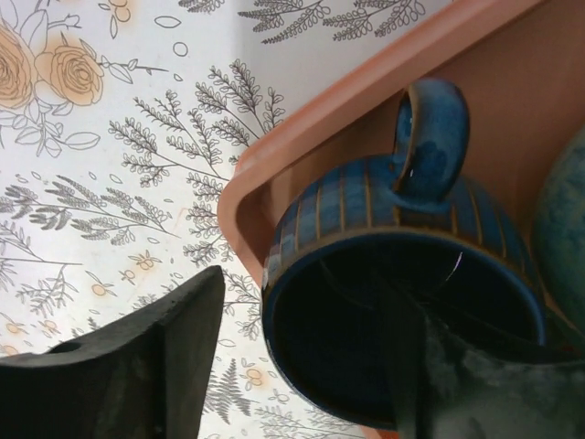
Question: Camera view: the blue mug @ 397,219 left or right of the gripper?
Answer: right

